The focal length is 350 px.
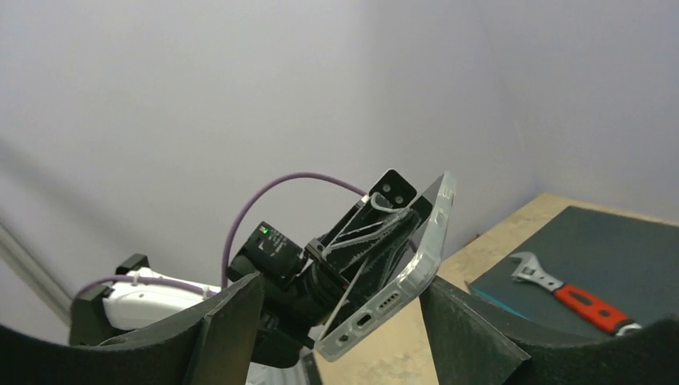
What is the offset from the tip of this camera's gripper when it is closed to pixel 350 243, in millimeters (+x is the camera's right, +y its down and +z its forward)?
(5, 7, 102)

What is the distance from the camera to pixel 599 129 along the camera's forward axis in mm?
669

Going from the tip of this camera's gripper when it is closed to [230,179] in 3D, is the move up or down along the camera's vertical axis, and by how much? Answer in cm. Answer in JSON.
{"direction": "up", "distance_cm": 6.3}

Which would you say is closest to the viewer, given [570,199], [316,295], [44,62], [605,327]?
[316,295]

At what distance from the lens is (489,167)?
87.0 centimetres

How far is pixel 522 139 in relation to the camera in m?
0.877

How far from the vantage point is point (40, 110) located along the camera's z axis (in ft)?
1.974

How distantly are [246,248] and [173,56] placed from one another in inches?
19.31

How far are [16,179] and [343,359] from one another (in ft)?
2.300

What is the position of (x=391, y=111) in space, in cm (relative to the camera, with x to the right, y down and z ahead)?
(10.1, -18.9, 77.3)

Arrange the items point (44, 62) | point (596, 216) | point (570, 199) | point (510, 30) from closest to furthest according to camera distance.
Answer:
point (44, 62), point (596, 216), point (510, 30), point (570, 199)

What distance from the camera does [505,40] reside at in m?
0.758

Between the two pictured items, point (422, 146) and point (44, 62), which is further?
point (422, 146)

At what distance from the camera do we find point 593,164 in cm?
72.0

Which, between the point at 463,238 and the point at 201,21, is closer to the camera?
the point at 201,21

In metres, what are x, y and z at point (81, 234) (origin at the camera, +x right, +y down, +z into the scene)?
(-0.508, 0.071, 0.660)

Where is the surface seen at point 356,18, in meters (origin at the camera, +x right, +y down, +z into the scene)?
(0.022, -0.367, 0.713)

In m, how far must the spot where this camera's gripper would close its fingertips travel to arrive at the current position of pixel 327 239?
0.146

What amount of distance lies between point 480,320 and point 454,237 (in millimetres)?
833

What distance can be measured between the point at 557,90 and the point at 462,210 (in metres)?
0.334

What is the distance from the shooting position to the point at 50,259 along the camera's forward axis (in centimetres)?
65.4

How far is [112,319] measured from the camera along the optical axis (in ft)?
1.334

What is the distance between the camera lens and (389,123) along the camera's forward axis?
77.7 centimetres

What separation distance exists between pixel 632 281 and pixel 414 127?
0.484 metres

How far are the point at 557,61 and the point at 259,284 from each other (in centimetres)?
75.6

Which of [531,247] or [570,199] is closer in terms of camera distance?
[531,247]

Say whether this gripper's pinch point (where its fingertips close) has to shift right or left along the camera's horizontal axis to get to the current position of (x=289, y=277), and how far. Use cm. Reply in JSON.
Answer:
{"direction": "left", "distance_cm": 5.3}
